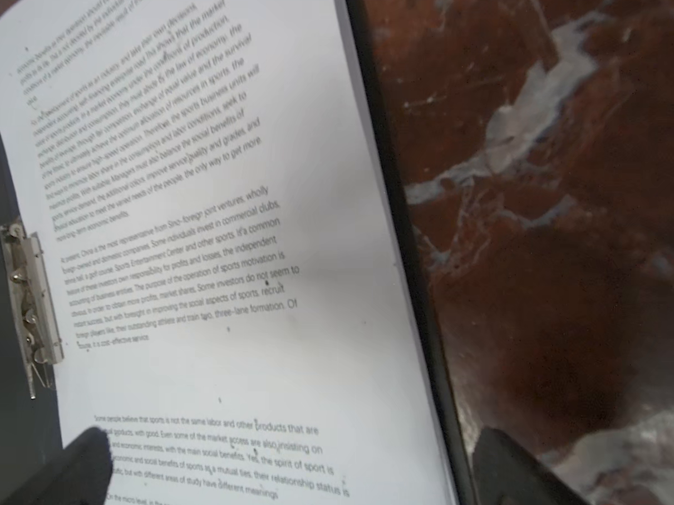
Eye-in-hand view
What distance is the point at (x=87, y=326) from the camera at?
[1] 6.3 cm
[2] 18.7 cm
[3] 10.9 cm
2
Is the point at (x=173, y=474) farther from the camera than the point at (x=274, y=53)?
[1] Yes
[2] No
1
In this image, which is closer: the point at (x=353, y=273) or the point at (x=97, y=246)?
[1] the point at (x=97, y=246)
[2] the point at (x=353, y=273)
2
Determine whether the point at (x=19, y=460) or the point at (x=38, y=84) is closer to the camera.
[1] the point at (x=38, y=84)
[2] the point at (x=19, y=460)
1
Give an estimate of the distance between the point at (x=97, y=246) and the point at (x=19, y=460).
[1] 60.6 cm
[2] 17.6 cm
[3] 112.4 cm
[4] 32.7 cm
2
